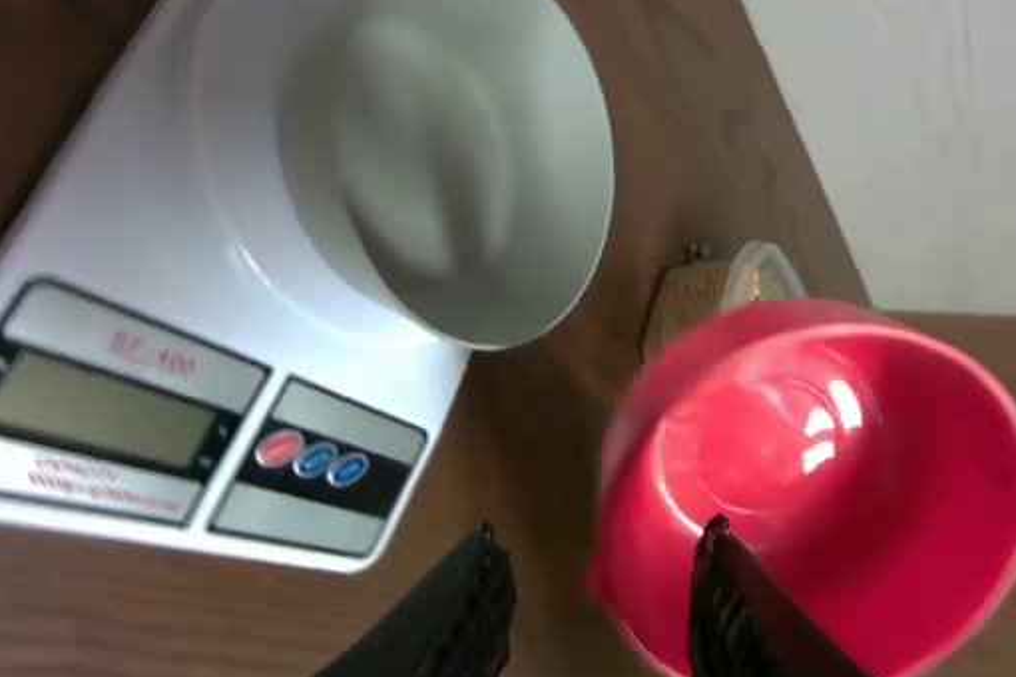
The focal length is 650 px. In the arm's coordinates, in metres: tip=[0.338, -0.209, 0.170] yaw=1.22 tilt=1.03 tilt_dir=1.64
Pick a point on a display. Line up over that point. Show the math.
Display: at (54, 399)
Spot straight below the gripper: (132, 422)
Gap right in the picture ≈ -0.017 m
Gap up in the picture ≈ 0.010 m
Picture right, in the arm's axes = (cos(yaw), sin(yaw)) = (cos(1.22), sin(1.22)) = (0.344, 0.939)
Picture up, in the arm's axes = (-sin(yaw), cos(yaw)) = (-0.939, 0.344)
Move = gap right × picture right + gap up × picture up = -0.017 × (0.344, 0.939) + 0.010 × (-0.939, 0.344) = (-0.015, -0.013) m
Target = tip + move = (0.338, -0.209) + (-0.015, -0.013) = (0.323, -0.222) m
Distance to move = √((-0.015)² + (-0.013)²) = 0.01985 m
Already lined up (within 0.02 m)? 0.01985 < 0.02, so yes
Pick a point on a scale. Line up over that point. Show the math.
Scale: at (210, 391)
Spot straight below the gripper: (132, 422)
Gap right in the picture ≈ 0.020 m
Gap up in the picture ≈ 0.006 m
Picture right, in the arm's axes = (cos(yaw), sin(yaw)) = (cos(1.22), sin(1.22)) = (0.344, 0.939)
Picture up, in the arm's axes = (-sin(yaw), cos(yaw)) = (-0.939, 0.344)
Move = gap right × picture right + gap up × picture up = 0.020 × (0.344, 0.939) + 0.006 × (-0.939, 0.344) = (0.001, 0.021) m
Target = tip + move = (0.338, -0.209) + (0.001, 0.021) = (0.339, -0.188) m
Distance to move = √(0.001² + 0.021²) = 0.021 m
Already lined up (within 0.02 m)? 0.021 ≥ 0.02, so no
